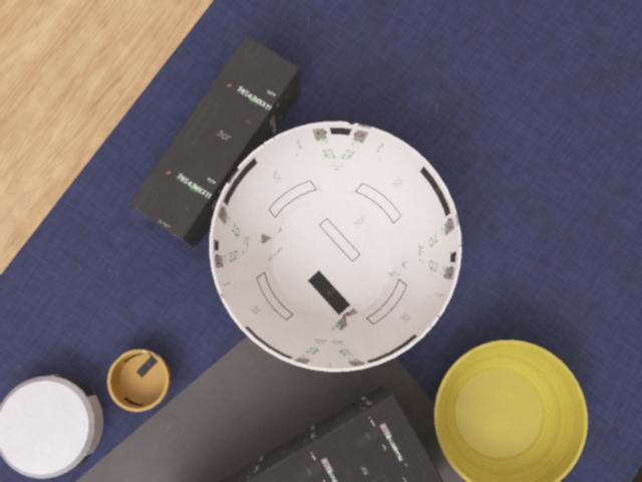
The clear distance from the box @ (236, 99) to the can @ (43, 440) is 154 mm.
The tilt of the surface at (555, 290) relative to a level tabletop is 0 degrees.
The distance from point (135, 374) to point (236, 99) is 260 mm.
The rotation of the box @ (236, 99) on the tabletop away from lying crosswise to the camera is 57 degrees.
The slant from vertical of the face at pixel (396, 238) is 41 degrees.
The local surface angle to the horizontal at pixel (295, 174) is 59 degrees.
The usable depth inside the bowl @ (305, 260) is 95 mm.
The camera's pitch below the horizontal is 82 degrees.
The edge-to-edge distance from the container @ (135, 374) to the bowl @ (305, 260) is 89 mm.
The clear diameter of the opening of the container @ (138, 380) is 48 mm.
